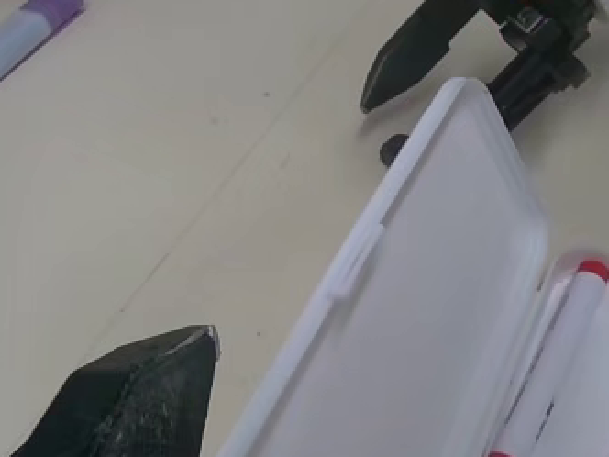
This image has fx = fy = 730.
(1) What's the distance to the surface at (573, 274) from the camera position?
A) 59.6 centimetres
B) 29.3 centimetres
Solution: B)
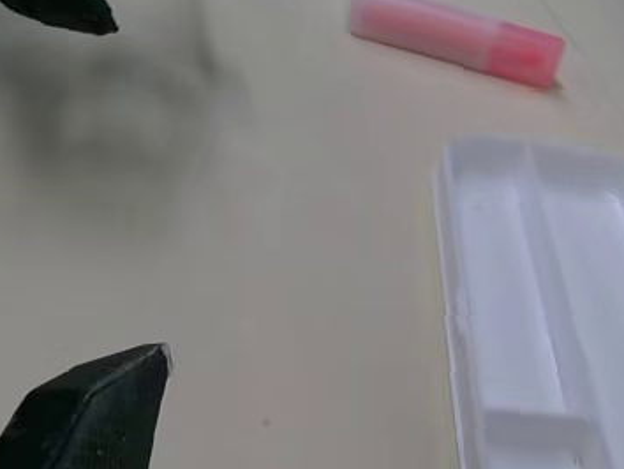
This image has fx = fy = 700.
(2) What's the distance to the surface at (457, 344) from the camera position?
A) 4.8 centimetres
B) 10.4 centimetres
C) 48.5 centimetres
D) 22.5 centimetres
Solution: D)
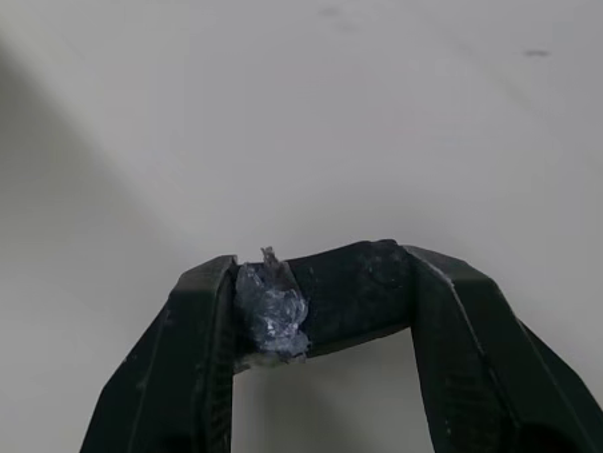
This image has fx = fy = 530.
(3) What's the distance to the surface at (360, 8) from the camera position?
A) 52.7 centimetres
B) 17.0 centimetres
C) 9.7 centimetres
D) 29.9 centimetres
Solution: B)
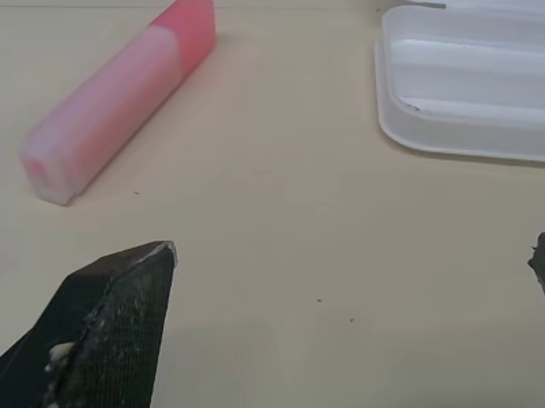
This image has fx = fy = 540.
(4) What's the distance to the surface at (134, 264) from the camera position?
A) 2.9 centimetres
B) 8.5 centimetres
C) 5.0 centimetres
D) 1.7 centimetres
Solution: B)
